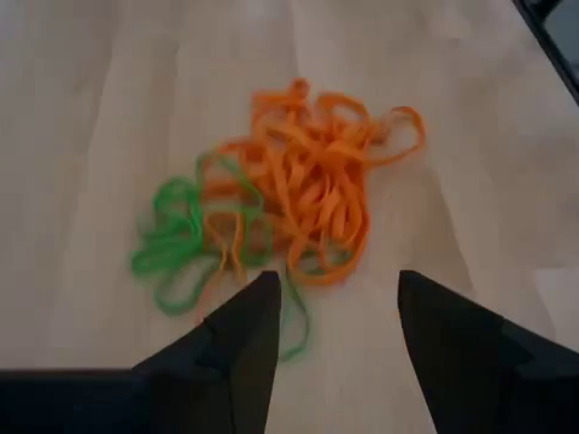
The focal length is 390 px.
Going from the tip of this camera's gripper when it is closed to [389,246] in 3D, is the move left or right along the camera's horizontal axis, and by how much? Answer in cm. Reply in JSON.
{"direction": "right", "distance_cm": 4.1}

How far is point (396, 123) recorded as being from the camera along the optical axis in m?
0.274

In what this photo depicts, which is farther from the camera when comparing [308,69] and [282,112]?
[308,69]

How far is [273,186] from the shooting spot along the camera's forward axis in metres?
0.213

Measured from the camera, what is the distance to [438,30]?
13.64 inches

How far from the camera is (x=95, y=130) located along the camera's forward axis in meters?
0.233

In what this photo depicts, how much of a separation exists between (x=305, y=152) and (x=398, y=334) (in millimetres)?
107

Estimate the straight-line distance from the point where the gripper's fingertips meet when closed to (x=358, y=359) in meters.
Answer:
0.090

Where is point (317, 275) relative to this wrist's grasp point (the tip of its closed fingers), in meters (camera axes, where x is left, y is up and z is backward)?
(0.001, -0.009, -0.088)

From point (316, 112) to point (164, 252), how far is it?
13.4 centimetres

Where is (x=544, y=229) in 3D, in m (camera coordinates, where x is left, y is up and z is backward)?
(-0.165, -0.008, -0.243)

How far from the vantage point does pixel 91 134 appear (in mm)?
231

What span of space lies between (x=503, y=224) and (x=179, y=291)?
0.197m

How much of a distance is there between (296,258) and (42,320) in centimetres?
11.7

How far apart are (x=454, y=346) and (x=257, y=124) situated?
0.195 metres

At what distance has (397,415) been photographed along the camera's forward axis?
6.78 inches

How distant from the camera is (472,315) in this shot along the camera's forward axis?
2.99 inches

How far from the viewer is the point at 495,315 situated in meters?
0.077

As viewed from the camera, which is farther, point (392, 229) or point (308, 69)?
point (308, 69)

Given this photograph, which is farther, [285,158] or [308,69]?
[308,69]

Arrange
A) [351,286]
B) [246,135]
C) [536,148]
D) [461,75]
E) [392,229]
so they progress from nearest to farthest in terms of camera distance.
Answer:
[351,286], [392,229], [246,135], [536,148], [461,75]

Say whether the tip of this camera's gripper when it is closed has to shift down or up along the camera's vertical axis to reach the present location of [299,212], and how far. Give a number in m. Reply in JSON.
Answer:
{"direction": "up", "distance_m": 0.022}

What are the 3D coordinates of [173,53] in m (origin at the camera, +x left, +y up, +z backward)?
(0.081, 0.115, -0.277)

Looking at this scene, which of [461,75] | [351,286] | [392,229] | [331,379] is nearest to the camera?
[331,379]

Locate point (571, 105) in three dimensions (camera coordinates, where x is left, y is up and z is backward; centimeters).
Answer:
(-24.0, 9.5, -31.9)

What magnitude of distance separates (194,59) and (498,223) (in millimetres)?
232

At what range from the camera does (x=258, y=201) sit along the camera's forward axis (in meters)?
0.213
